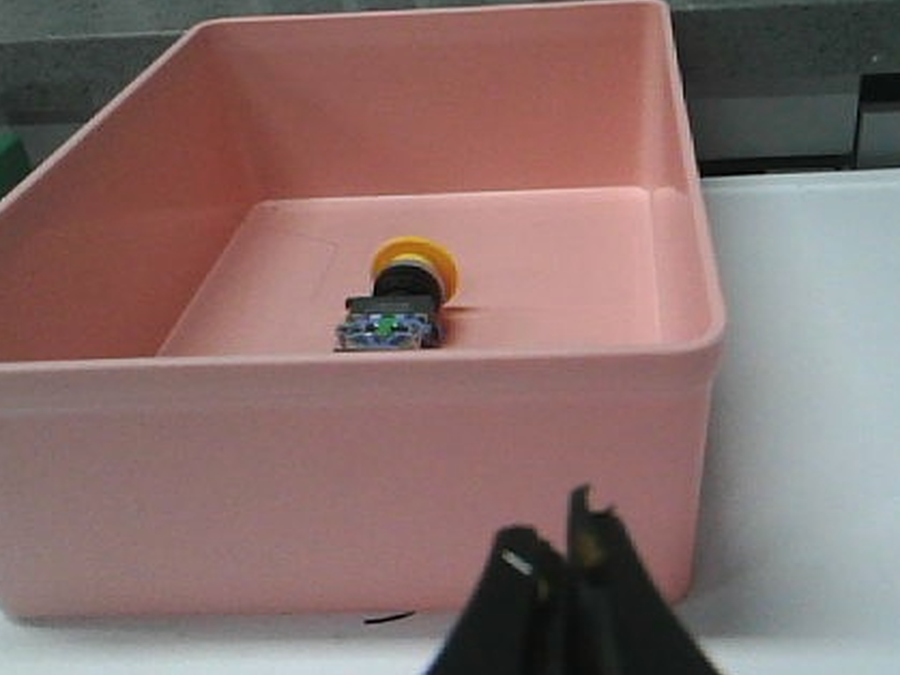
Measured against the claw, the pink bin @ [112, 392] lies left.
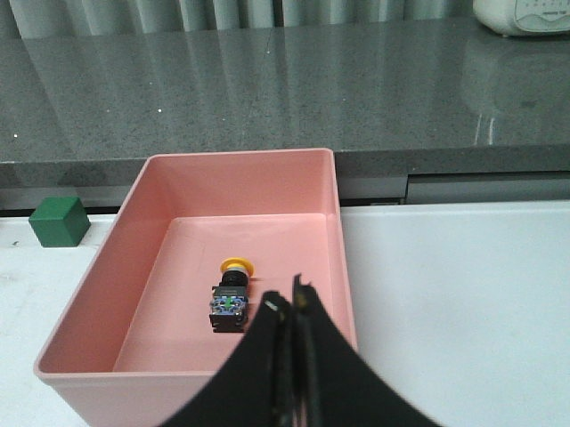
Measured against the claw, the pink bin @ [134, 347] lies left.
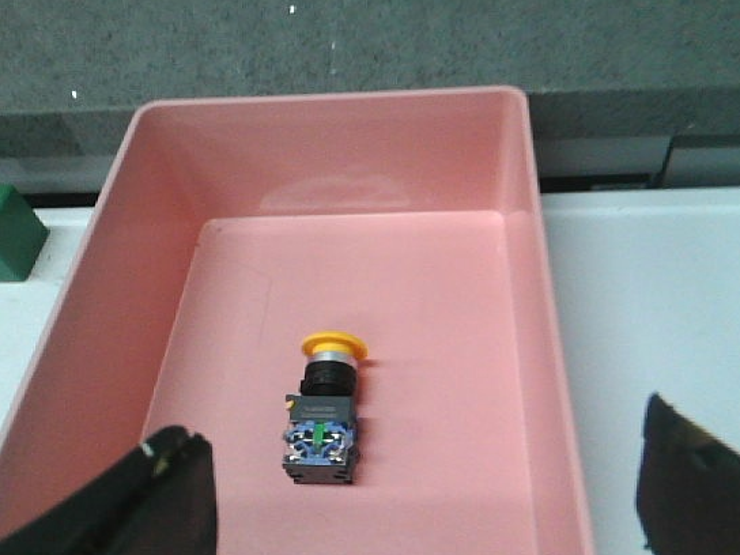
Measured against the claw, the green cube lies left.
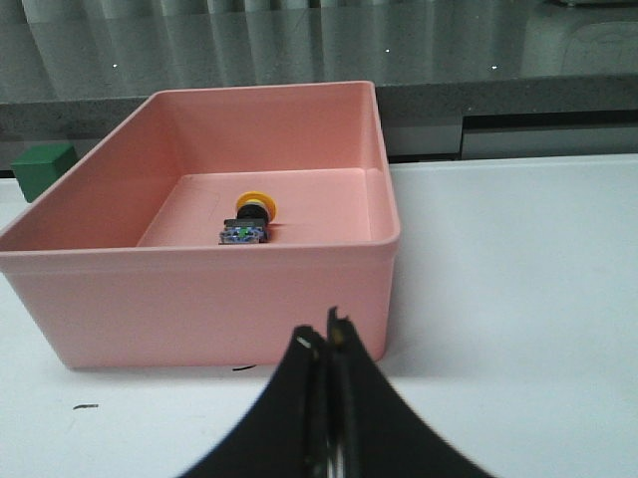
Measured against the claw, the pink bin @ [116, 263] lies left.
